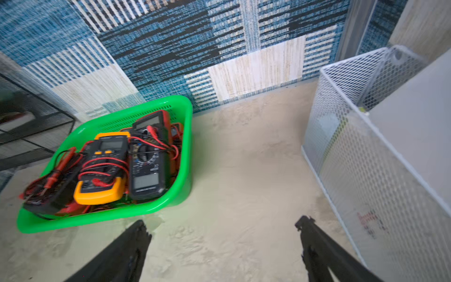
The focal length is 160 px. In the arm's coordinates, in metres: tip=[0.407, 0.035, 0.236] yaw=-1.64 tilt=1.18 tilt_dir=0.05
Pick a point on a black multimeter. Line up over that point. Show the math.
Black multimeter: at (149, 182)
Where the gripper would land: (259, 264)
Gap right in the image: about -0.156 m
Gap up in the image: about 0.095 m
Image right, in the arm's axes = (cos(yaw), sin(yaw)) = (cos(-1.64), sin(-1.64)) = (-0.069, -0.998)
Image up, in the arm's axes = (-sin(yaw), cos(yaw)) = (0.998, -0.069)
Move = gap right * image right + gap up * image up = -0.156 * (-0.069, -0.998) + 0.095 * (0.998, -0.069) = (0.106, 0.149) m
Target = tip + move = (0.407, 0.035) + (0.106, 0.149) = (0.513, 0.184) m
Length of the move = sqrt(0.106^2 + 0.149^2) = 0.183 m
Lined up to begin with (within 0.02 m)? 0.183 >= 0.02, so no
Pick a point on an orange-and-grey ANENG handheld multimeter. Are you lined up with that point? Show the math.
Orange-and-grey ANENG handheld multimeter: at (104, 172)
Where the gripper would land: (259, 264)
Gap right in the image: about -0.245 m
Gap up in the image: about 0.115 m
Image right, in the arm's axes = (cos(yaw), sin(yaw)) = (cos(-1.64), sin(-1.64)) = (-0.069, -0.998)
Image up, in the arm's axes = (-sin(yaw), cos(yaw)) = (0.998, -0.069)
Move = gap right * image right + gap up * image up = -0.245 * (-0.069, -0.998) + 0.115 * (0.998, -0.069) = (0.132, 0.237) m
Target = tip + move = (0.407, 0.035) + (0.132, 0.237) = (0.539, 0.272) m
Length of the move = sqrt(0.132^2 + 0.237^2) = 0.271 m
Lined up (within 0.02 m)? 0.271 >= 0.02, so no
